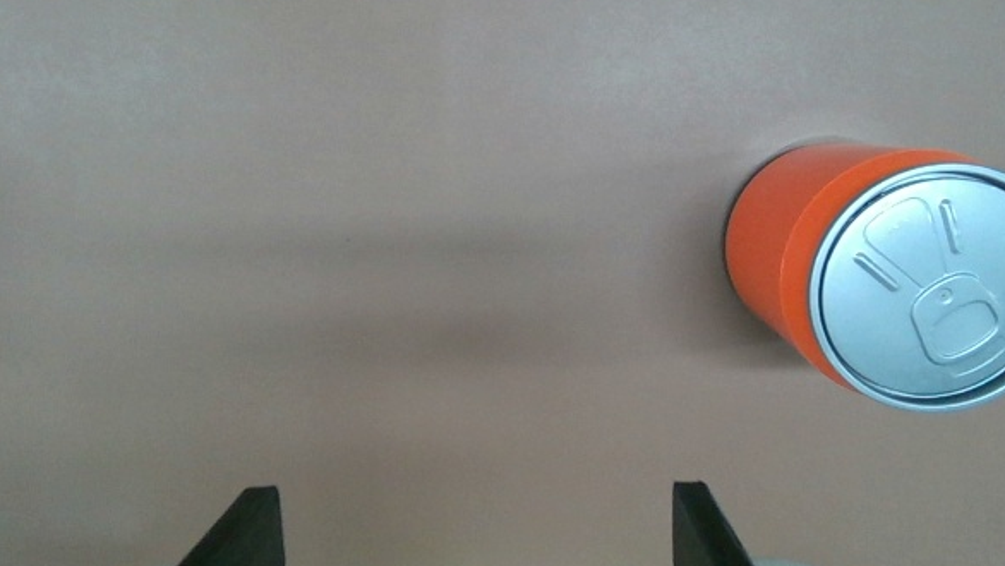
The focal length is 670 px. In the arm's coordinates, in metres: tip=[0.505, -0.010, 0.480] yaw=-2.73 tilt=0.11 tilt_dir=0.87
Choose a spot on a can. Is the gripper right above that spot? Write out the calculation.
Can: at (908, 266)
Going straight down, the gripper lands at: (554, 231)
Error right in the picture: about 0.234 m
Error up in the picture: about 0.004 m
Picture right, in the arm's axes = (cos(yaw), sin(yaw)) = (cos(-2.73), sin(-2.73)) = (-0.916, -0.400)
Picture up, in the arm's axes = (-sin(yaw), cos(yaw)) = (0.400, -0.916)
Move = error right * picture right + error up * picture up = 0.234 * (-0.916, -0.400) + 0.004 * (0.400, -0.916) = (-0.213, -0.097) m
Goal = tip + move = (0.505, -0.010) + (-0.213, -0.097) = (0.292, -0.107) m
Length of the move = sqrt((-0.213)^2 + (-0.097)^2) = 0.234 m
Lined up (within 0.02 m)? 0.234 >= 0.02, so no
